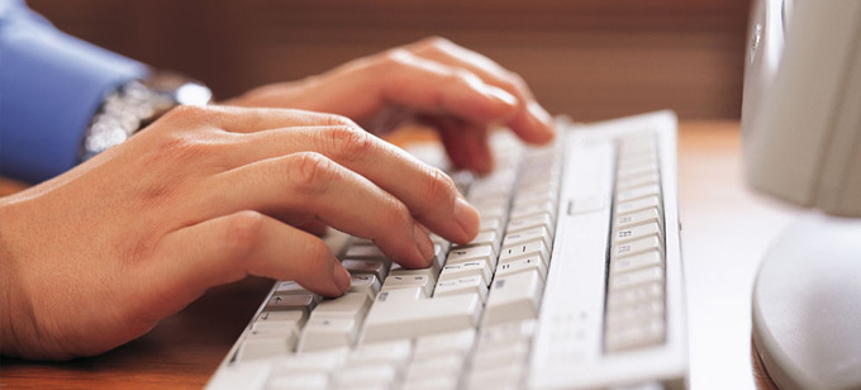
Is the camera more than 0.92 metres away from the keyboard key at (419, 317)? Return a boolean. false
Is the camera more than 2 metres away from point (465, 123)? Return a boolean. false
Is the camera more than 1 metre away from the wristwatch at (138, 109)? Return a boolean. false
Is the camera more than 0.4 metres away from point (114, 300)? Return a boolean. true
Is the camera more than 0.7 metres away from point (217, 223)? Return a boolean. false
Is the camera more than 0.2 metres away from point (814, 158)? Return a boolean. true
